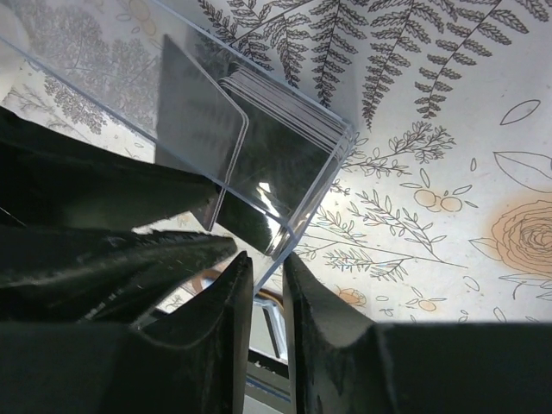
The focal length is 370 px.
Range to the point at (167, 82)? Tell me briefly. Looks like 7 inches.
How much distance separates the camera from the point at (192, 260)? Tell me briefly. 6 inches or so.
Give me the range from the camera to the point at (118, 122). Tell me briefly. That's 9 inches.
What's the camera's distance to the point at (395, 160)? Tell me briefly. 6 inches.
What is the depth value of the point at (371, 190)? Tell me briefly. About 7 inches from the camera.
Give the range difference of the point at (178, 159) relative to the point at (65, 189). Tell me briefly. It's 3 inches deeper.
